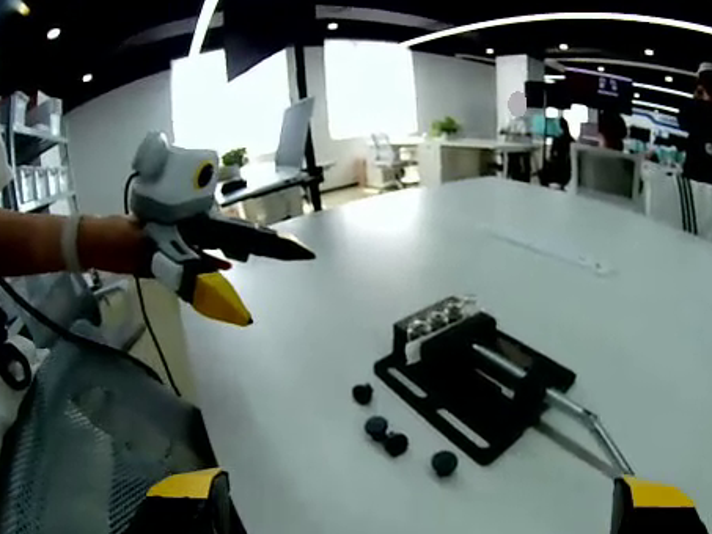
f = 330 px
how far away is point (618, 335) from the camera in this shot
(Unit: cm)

29.6 cm.

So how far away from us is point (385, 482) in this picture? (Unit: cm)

20.3 cm.

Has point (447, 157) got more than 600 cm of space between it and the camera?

Nope.

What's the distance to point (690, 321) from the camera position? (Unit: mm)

282 mm.

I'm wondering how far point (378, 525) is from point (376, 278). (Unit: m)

0.368 m.

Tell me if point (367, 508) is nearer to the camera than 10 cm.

Nope.

